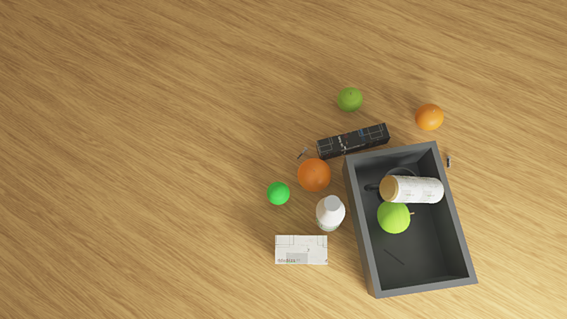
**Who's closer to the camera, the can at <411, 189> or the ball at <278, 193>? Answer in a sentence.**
The can is closer.

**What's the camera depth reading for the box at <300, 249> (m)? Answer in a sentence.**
That's 0.78 m.

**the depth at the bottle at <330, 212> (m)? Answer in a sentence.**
It's 0.65 m away.

